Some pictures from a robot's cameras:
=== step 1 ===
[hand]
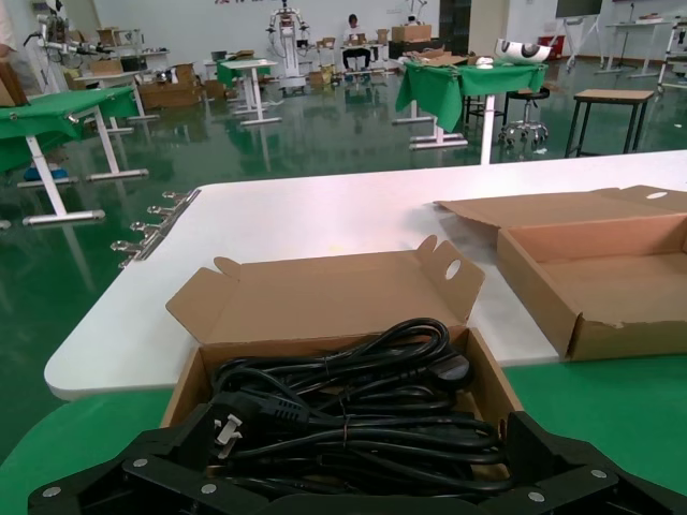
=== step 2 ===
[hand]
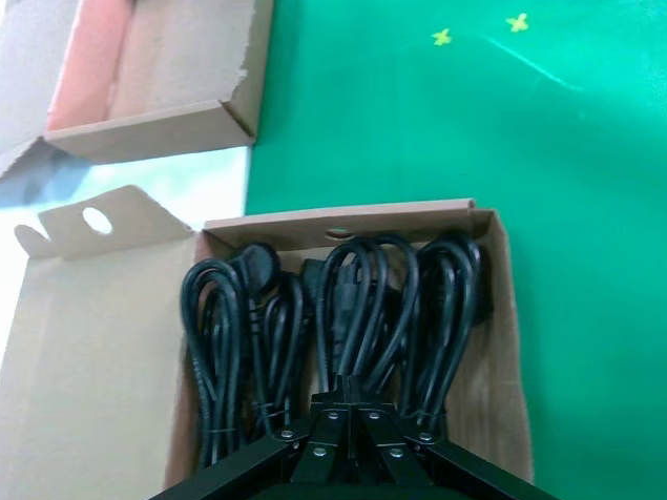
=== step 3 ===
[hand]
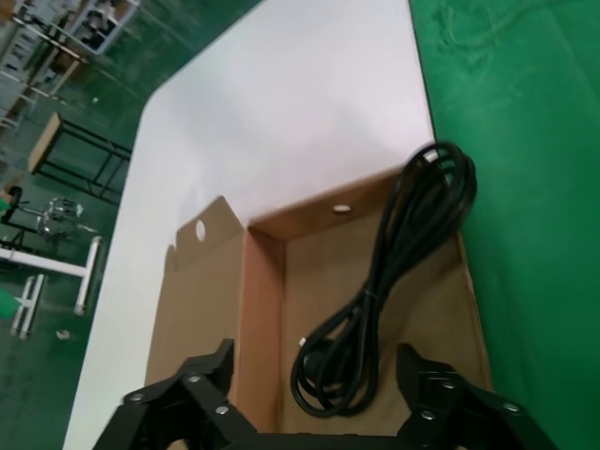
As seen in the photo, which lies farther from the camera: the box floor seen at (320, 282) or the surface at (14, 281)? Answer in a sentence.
The surface at (14, 281) lies farther out.
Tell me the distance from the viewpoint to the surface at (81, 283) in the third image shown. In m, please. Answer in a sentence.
The depth is 2.523 metres.
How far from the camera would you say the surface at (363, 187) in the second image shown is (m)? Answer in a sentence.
It's roughly 0.294 metres from the lens.
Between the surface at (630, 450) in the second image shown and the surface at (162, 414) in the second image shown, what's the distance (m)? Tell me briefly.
Close to 0.255 metres.
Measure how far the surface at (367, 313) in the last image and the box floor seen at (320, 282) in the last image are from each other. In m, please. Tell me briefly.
approx 0.083 metres
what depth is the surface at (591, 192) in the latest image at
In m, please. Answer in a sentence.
It's roughly 0.235 metres from the lens.
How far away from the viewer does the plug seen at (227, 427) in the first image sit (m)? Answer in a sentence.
It's about 0.269 metres away.
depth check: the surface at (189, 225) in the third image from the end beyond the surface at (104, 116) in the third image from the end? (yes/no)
no
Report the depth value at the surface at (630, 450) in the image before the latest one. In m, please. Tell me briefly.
Around 0.204 metres.
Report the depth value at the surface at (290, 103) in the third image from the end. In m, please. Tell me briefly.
Approximately 5.883 metres.
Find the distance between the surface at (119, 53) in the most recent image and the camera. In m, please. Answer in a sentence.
The camera is 3.721 metres from the surface at (119, 53) in the most recent image.
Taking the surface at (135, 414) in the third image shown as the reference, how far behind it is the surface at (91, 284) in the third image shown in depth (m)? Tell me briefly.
2.371 metres more distance.
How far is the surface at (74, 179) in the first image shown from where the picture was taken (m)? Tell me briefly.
About 3.541 metres from the camera.
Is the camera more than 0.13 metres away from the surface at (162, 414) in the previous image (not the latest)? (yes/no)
yes
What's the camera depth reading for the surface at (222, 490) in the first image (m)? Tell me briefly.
Depth: 0.088 metres.
